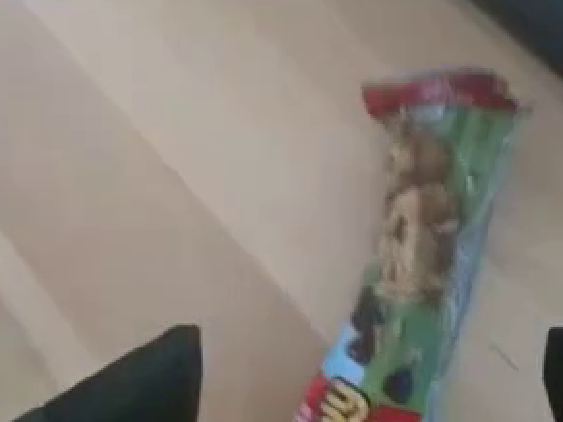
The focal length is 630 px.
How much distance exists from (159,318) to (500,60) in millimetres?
115

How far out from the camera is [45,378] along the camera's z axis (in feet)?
0.525

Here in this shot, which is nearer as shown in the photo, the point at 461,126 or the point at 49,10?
the point at 461,126

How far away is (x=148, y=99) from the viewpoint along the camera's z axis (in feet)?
0.594

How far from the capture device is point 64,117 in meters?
0.182

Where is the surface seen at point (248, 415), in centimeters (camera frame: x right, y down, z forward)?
(-0.8, 5.0, 15.2)

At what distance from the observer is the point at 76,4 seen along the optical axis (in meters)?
0.193

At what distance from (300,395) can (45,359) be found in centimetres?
6.6

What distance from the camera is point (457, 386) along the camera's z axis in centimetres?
14.9

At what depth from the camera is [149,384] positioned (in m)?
0.082

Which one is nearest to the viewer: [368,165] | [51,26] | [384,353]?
[384,353]

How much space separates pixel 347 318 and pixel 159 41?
9.6 centimetres

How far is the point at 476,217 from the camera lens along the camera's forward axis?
15.2cm

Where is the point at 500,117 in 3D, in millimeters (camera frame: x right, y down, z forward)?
(56, -24, 159)

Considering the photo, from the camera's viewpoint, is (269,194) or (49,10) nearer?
(269,194)

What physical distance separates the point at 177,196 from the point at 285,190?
1.15 inches

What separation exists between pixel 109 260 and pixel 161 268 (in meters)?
0.014

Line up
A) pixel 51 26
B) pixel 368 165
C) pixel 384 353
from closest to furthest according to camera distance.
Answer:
pixel 384 353 → pixel 368 165 → pixel 51 26

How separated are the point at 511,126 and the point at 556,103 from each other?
0.017 meters

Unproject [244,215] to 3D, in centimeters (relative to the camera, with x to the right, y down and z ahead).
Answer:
(-0.9, 0.2, 16.8)

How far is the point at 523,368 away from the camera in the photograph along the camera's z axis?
148 millimetres

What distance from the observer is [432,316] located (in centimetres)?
14.1

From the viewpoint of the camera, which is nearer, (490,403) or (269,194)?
(490,403)
